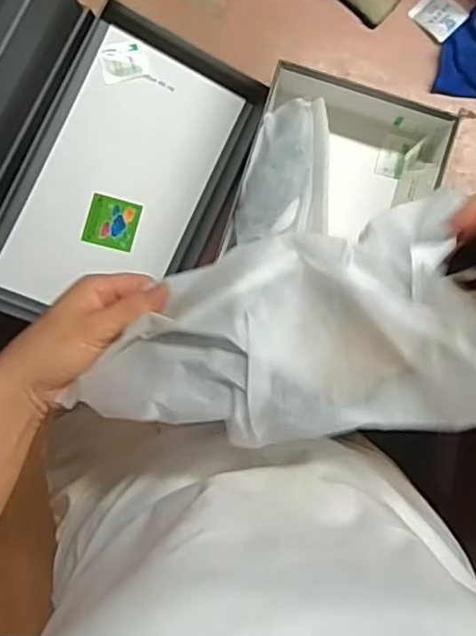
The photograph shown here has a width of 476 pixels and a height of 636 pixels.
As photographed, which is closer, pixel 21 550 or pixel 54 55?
pixel 54 55

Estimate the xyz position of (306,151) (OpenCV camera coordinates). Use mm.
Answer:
(64, -157, 561)

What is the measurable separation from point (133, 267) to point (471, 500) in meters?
0.813

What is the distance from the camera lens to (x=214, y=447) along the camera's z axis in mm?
516

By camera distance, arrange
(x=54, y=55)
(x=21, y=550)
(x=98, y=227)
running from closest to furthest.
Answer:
(x=54, y=55) < (x=98, y=227) < (x=21, y=550)

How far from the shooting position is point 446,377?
13.94 inches

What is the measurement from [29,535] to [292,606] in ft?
1.793

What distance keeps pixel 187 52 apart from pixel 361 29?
19.0 cm

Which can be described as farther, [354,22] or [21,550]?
[21,550]

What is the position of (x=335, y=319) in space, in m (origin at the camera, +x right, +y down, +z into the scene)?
(0.058, -0.002, 0.377)

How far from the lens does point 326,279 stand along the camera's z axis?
0.373 m

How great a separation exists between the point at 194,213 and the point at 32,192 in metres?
0.160

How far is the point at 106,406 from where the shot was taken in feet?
1.398

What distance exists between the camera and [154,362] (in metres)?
0.405

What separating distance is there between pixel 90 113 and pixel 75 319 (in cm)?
25.4

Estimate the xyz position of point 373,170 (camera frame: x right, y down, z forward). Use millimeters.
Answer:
(143, -158, 638)

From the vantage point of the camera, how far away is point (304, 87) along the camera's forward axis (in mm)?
627

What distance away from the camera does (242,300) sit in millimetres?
376

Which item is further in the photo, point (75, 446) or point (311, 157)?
point (75, 446)

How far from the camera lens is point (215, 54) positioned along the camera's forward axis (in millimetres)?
610

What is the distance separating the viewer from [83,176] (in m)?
0.601

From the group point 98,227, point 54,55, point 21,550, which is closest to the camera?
point 54,55

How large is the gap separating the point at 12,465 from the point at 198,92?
0.388m
